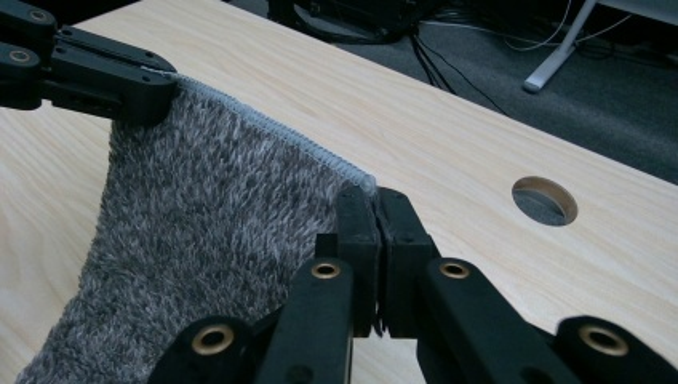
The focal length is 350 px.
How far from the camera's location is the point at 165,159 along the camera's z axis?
0.495ft

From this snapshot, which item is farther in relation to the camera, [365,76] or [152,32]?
[152,32]

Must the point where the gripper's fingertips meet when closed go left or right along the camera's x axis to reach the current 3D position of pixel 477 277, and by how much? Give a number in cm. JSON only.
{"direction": "right", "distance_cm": 1.8}

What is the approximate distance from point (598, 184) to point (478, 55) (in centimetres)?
154.2

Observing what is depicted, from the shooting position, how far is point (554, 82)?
1.509 m

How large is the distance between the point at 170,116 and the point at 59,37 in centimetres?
4.4

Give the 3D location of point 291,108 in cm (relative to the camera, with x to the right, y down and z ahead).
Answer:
(-4.5, -8.1, 33.8)

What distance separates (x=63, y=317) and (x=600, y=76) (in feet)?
6.556

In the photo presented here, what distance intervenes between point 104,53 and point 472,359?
0.158 meters

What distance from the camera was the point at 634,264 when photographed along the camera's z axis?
24.1 cm

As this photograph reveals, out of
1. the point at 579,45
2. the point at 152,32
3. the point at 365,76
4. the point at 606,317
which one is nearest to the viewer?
the point at 606,317

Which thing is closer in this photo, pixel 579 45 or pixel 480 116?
pixel 480 116

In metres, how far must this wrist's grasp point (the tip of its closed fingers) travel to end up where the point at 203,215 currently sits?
0.076

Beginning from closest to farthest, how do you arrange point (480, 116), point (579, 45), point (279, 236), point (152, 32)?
point (279, 236), point (480, 116), point (152, 32), point (579, 45)

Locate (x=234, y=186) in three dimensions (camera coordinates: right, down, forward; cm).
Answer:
(-4.2, -0.2, 14.0)

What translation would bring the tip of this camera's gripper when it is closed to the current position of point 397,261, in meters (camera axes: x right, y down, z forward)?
(0.003, 0.008, -0.040)

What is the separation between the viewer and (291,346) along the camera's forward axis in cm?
5.0

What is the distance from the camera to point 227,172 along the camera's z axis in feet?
0.461

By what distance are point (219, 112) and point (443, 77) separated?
151.4cm

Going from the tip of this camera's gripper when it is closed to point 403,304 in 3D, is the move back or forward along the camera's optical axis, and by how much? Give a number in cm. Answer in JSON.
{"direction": "back", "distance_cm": 3.8}

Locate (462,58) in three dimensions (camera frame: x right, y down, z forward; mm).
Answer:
(574, -614, 1596)

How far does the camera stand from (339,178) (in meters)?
0.098

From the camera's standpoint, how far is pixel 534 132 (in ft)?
1.079

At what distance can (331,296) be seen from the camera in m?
0.060

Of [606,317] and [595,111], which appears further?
[595,111]

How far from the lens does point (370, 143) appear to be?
31.0cm

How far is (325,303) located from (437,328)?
0.074ft
